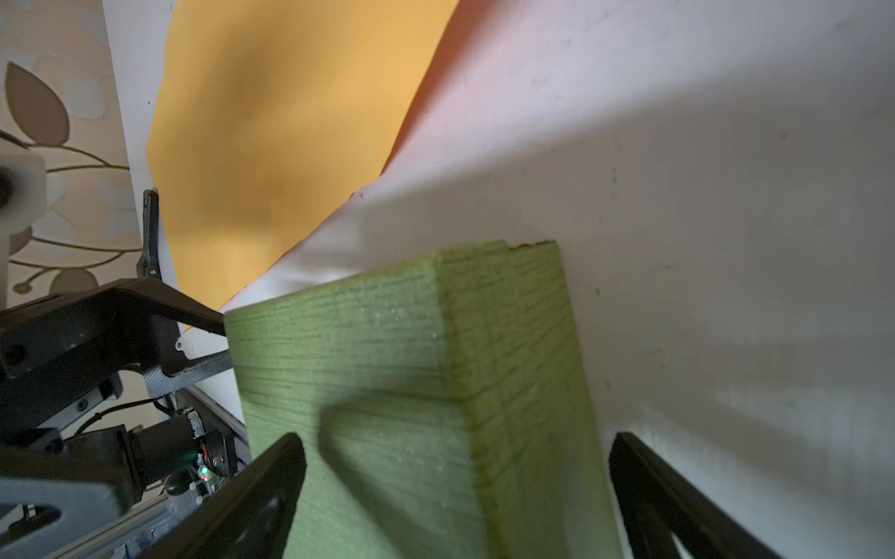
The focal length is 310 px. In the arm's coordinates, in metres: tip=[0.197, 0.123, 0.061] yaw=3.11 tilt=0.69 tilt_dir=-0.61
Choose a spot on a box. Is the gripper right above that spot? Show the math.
Box: at (411, 362)
Spot straight below the gripper: (454, 450)
Error right in the picture ≈ 0.004 m
Error up in the picture ≈ 0.034 m
Picture right, in the arm's axes = (cos(yaw), sin(yaw)) = (cos(3.11), sin(3.11)) = (-1.000, 0.032)
Picture up, in the arm's axes = (-sin(yaw), cos(yaw)) = (-0.032, -1.000)
Move = error right × picture right + error up × picture up = 0.004 × (-1.000, 0.032) + 0.034 × (-0.032, -1.000) = (-0.005, -0.034) m
New position = tip + move = (0.197, 0.123) + (-0.005, -0.034) = (0.192, 0.089) m
Distance to move = √((-0.005)² + (-0.034)²) = 0.034 m
Lined up (within 0.02 m)? 0.034 ≥ 0.02, so no
